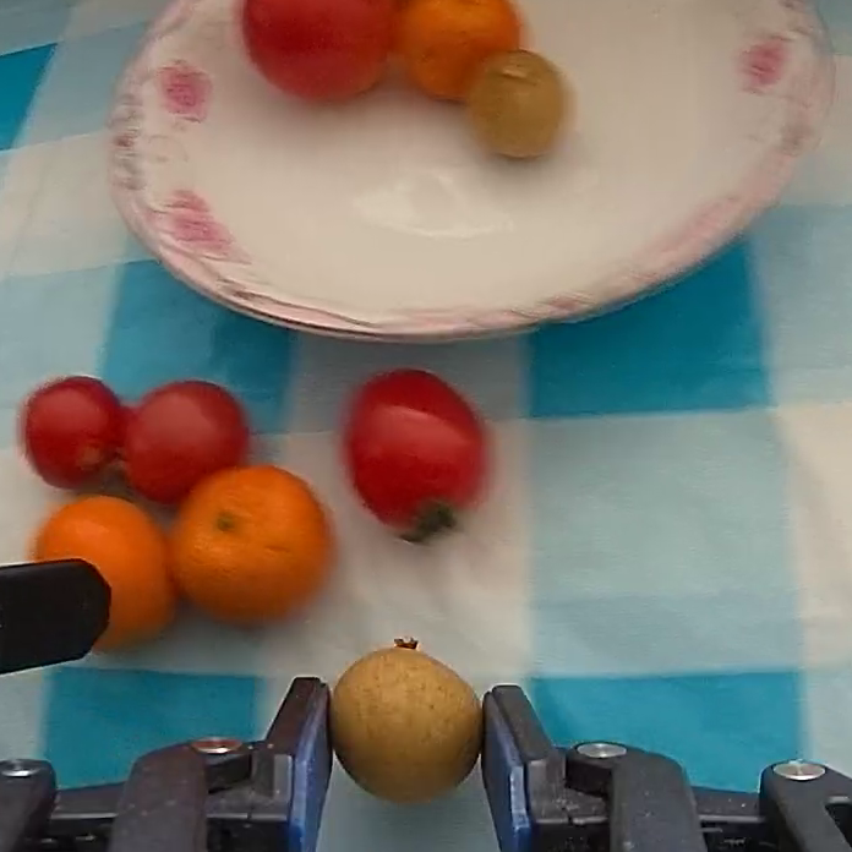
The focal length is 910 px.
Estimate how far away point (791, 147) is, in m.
0.166
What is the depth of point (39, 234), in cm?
24.9
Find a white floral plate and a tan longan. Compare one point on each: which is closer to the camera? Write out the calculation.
White floral plate: pixel (344, 254), depth: about 21.3 cm
Tan longan: pixel (407, 721), depth: about 12.9 cm
Depths: 12.9 < 21.3
Closer: tan longan
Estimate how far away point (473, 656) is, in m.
0.179
